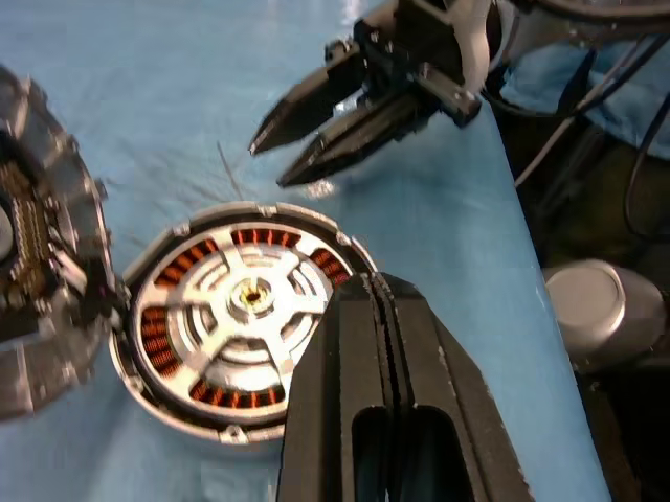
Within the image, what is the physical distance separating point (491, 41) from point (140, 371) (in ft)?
0.72

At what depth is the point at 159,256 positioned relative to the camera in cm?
15.4

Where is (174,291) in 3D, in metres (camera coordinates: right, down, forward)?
(-0.059, 0.013, 0.149)

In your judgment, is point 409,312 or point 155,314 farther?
point 155,314

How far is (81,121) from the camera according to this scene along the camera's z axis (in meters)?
0.27

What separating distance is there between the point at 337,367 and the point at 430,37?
0.18m

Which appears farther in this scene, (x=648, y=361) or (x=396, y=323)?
(x=648, y=361)

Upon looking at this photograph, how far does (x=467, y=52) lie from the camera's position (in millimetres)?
193

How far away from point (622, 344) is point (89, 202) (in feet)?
1.26

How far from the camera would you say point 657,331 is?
1.124 feet

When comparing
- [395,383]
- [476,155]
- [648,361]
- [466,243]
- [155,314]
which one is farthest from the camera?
[648,361]

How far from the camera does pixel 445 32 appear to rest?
0.19 m

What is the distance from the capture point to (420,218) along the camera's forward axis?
239 mm

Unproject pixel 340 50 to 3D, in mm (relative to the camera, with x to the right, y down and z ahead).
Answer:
(3, -101, 201)

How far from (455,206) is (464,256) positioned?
0.122ft

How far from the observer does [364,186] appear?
0.25 metres

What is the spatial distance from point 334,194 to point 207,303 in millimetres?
116

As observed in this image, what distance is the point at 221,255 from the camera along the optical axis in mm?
160

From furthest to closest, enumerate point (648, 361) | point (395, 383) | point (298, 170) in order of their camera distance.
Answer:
point (648, 361) > point (298, 170) > point (395, 383)

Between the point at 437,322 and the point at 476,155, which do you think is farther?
the point at 476,155

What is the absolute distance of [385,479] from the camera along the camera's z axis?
69 mm

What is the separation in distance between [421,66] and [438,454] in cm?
18.4

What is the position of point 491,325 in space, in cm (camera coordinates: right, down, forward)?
(7.7, 3.5, 20.3)
